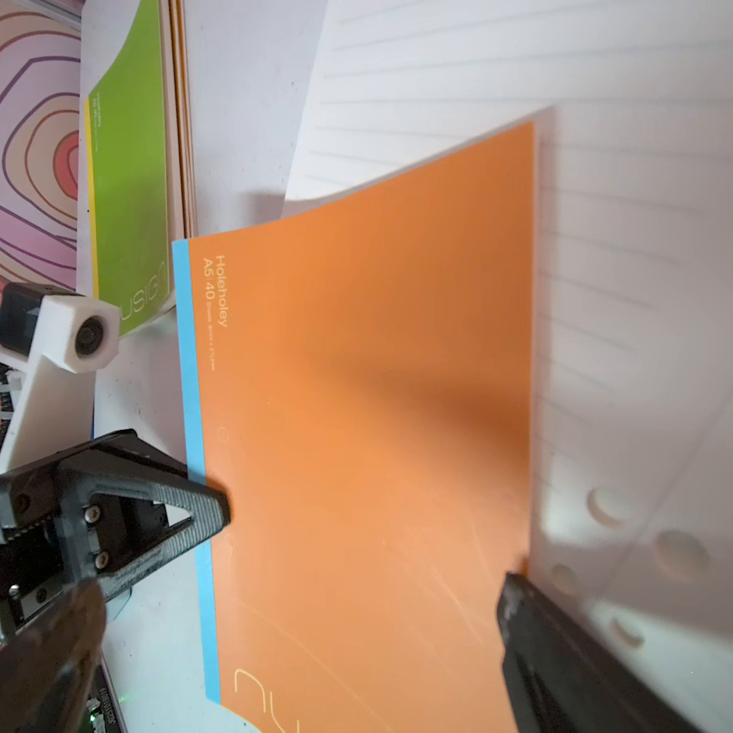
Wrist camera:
In the gripper's forward direction, the gap from the tips to the cover near [361, 413] measures 51 mm.
In the plane perpendicular to the gripper's axis, the tool must move to align with the cover near [361, 413] by 16 mm right and 15 mm up.
